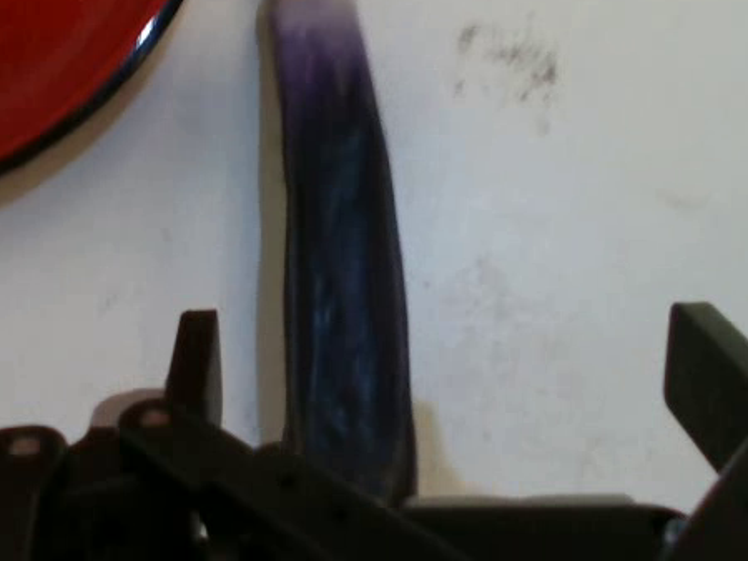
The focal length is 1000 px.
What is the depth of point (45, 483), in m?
0.114
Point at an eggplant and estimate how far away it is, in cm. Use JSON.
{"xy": [349, 423], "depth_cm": 29.2}
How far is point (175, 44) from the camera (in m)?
0.346
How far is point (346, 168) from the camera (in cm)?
30.4
